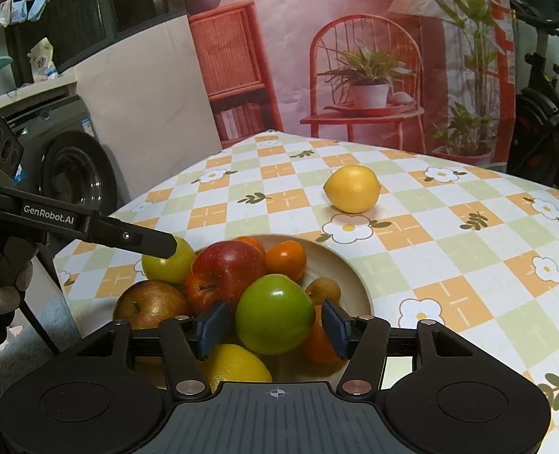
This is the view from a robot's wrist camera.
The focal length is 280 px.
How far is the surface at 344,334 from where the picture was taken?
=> 9.7 cm.
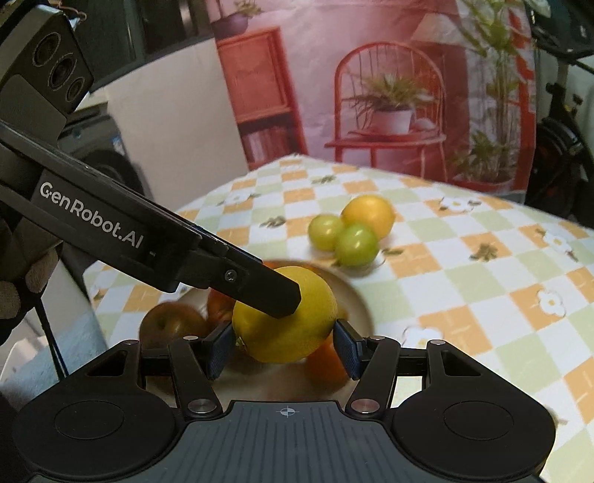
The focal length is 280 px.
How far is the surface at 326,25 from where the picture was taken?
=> 62.5 cm.
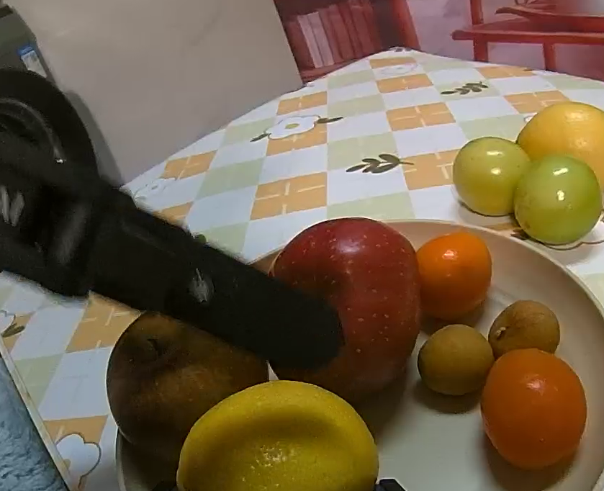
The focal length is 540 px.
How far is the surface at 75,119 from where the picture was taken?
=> 123.5 cm.
